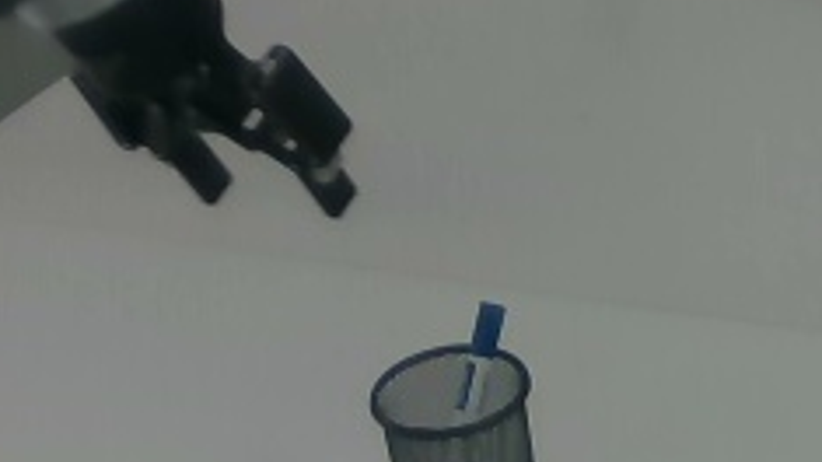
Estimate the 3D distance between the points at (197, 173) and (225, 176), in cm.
2.1
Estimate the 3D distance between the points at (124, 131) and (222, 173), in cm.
5.9
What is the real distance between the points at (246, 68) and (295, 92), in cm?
2.6
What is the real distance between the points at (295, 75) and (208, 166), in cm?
13.4
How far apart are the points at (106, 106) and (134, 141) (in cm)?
2.7
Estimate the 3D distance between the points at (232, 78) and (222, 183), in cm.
12.6
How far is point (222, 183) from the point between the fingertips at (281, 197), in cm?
4.4
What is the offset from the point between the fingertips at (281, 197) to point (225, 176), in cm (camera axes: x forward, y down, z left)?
2.6, -1.4, 3.4
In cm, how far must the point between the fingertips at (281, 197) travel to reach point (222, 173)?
4.5
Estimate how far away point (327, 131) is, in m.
1.040
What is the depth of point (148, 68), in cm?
100.4
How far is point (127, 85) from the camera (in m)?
1.011
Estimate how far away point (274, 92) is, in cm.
101.0
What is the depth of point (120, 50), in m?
0.994
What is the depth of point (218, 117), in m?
1.040
